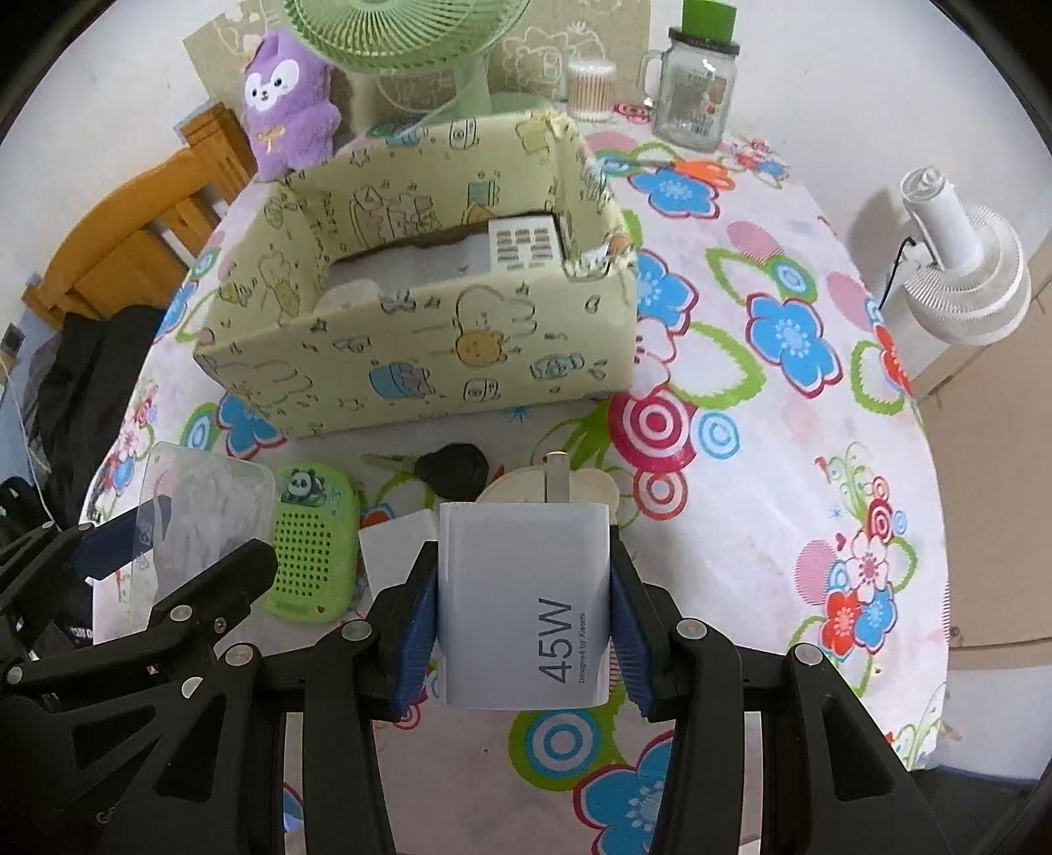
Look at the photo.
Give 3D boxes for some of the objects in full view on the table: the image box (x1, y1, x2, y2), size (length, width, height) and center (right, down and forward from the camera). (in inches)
yellow patterned box: [195, 111, 636, 437]; [7.7, 6.5, 3.9]; [-2.3, -3.6, 8.1] in

